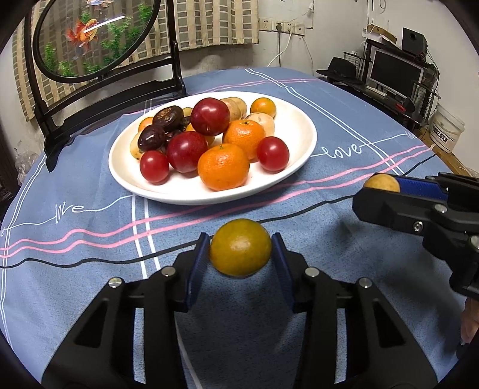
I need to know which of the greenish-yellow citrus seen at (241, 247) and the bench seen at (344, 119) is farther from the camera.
The bench.
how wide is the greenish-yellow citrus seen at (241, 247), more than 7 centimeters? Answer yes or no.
No.
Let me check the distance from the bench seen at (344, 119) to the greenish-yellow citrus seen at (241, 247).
29.6 centimeters.
